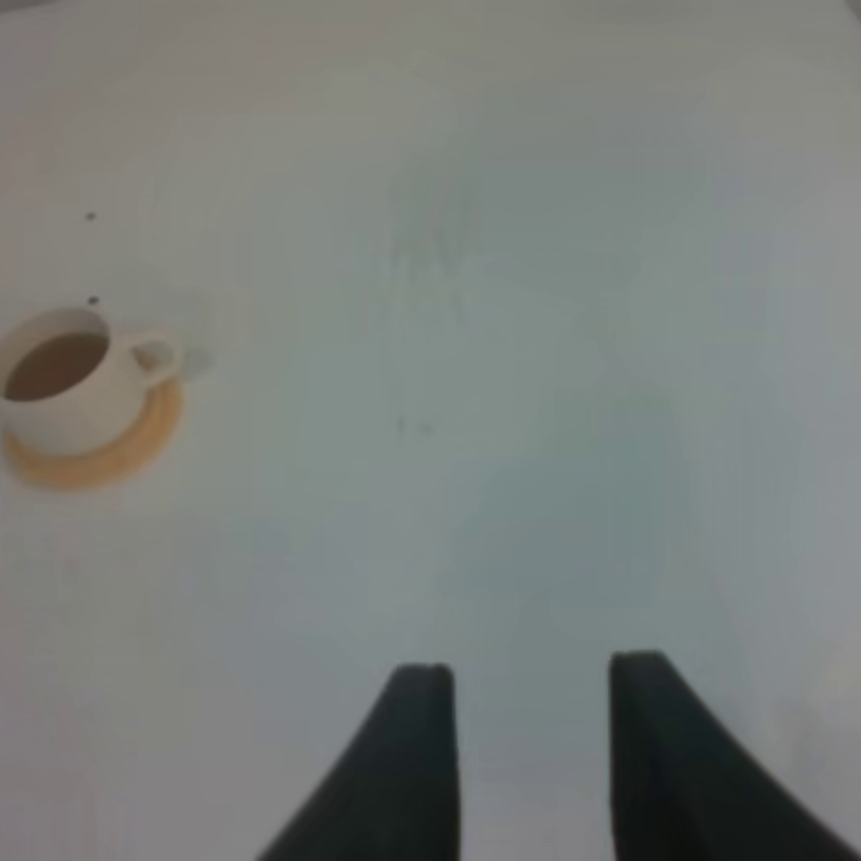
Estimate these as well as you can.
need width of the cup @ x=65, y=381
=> around 2.3in
